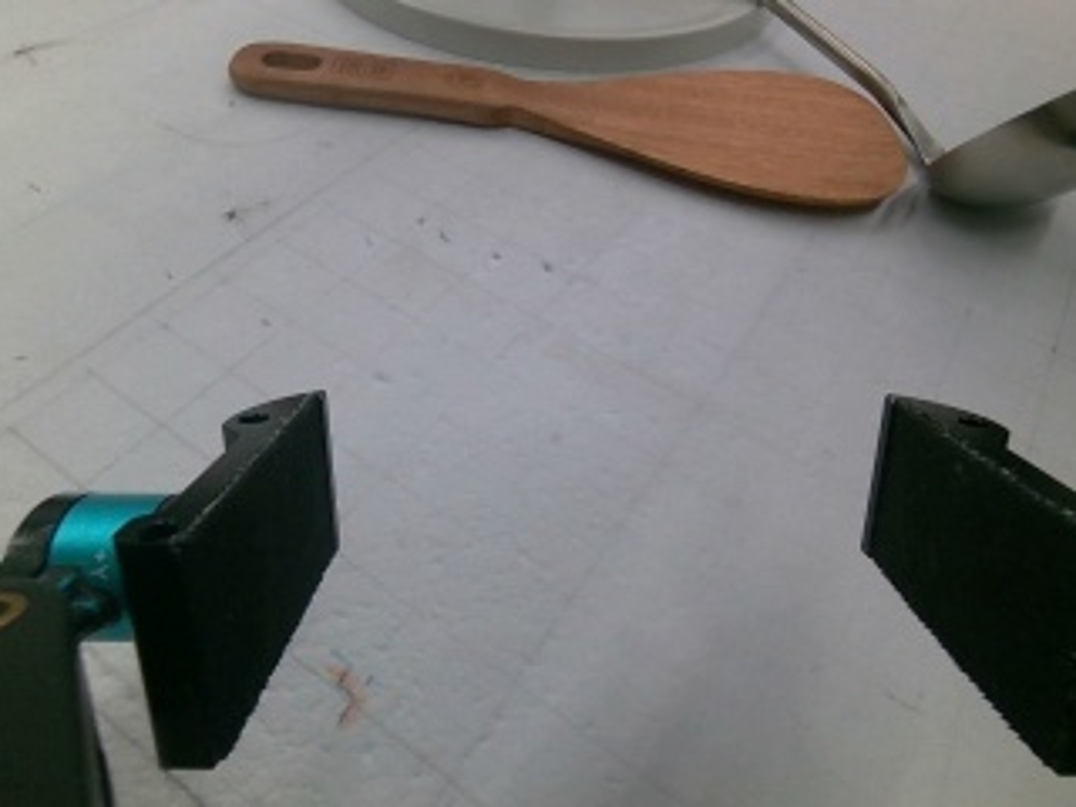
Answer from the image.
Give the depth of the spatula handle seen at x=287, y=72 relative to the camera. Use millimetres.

About 237 millimetres.

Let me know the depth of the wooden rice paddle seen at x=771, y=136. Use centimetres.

About 24.0 centimetres.

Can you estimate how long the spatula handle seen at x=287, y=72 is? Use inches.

Best guess, 3.6 inches.

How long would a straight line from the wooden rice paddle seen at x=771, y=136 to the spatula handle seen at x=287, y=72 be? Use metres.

It comes to 0.160 metres.

